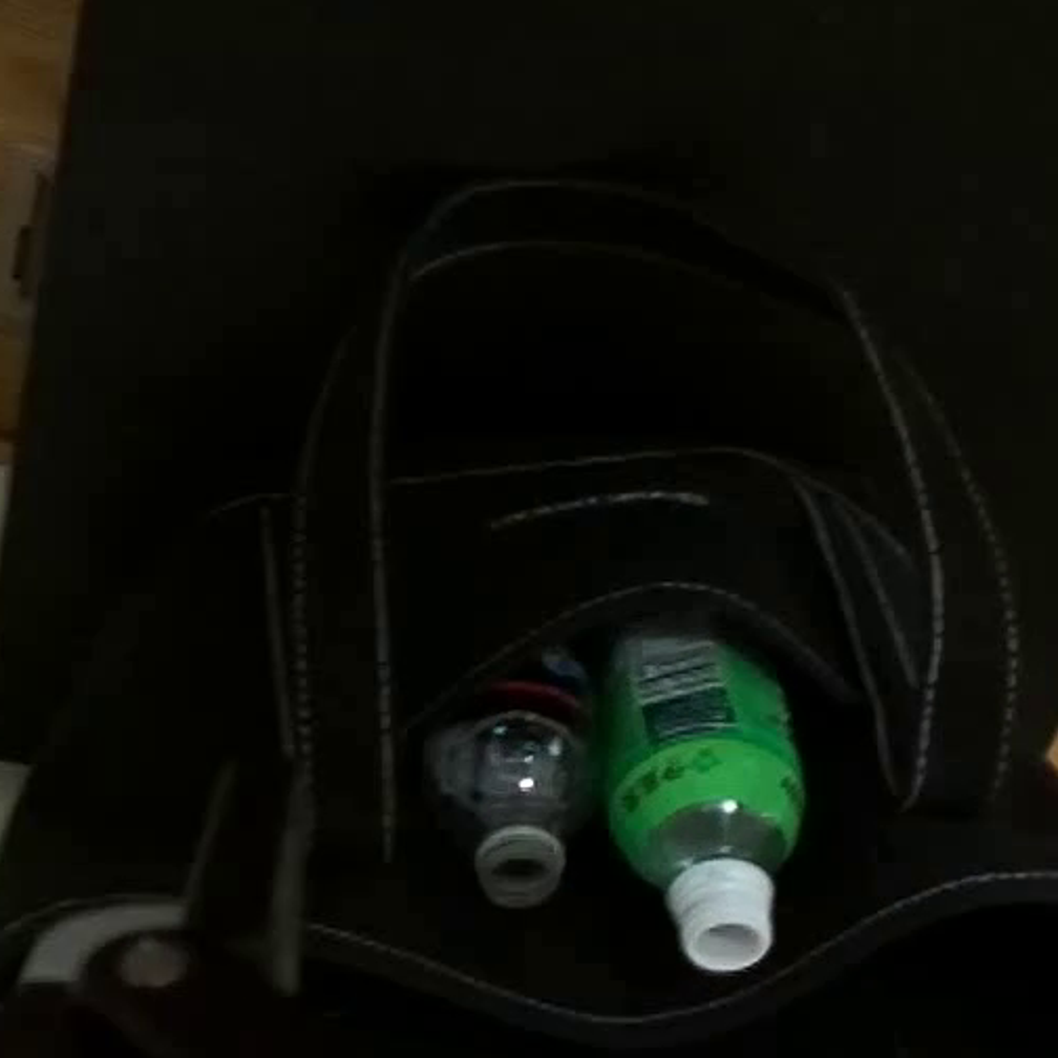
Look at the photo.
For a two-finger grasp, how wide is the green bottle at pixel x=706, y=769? Around 64 mm
